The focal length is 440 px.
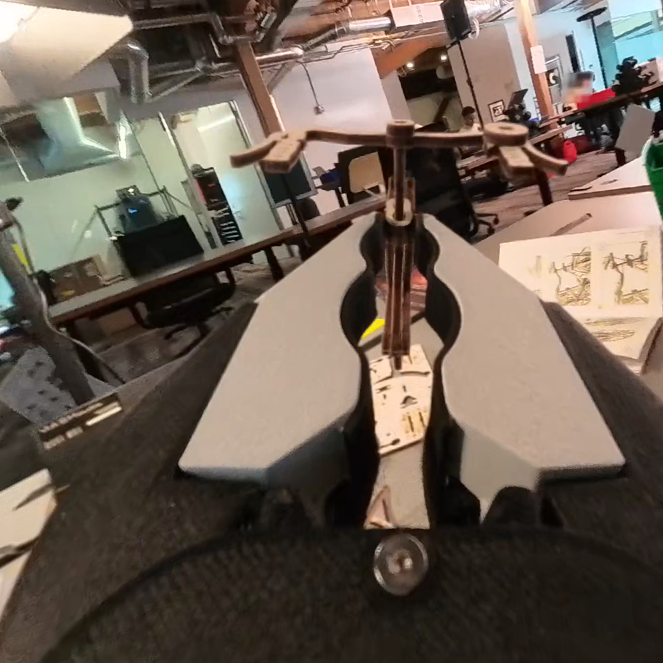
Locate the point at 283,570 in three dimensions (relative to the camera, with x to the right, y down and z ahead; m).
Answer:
(-0.004, 0.026, 0.056)

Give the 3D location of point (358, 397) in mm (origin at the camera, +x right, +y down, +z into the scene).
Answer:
(5, 10, 77)

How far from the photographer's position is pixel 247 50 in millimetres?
4710

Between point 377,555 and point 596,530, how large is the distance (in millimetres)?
29

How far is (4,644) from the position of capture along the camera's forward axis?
6.0 cm

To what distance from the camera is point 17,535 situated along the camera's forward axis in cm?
46.8

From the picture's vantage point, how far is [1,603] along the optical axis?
1.238 feet

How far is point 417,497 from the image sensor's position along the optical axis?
0.947 ft

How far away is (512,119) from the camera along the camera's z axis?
10.429ft

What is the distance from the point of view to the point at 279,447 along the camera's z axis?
0.236ft

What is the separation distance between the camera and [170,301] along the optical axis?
306.2 centimetres

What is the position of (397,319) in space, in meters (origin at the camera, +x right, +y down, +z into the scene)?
(0.023, -0.005, 0.142)

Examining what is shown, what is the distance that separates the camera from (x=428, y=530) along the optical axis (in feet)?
0.184
